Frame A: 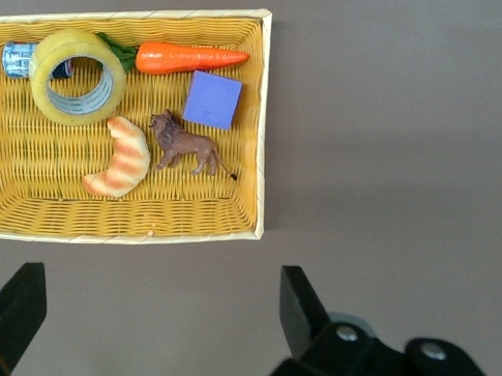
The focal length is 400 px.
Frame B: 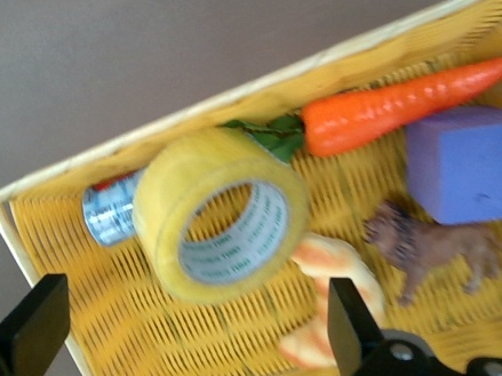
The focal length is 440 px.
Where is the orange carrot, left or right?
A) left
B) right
B
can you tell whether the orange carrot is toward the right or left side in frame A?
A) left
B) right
A
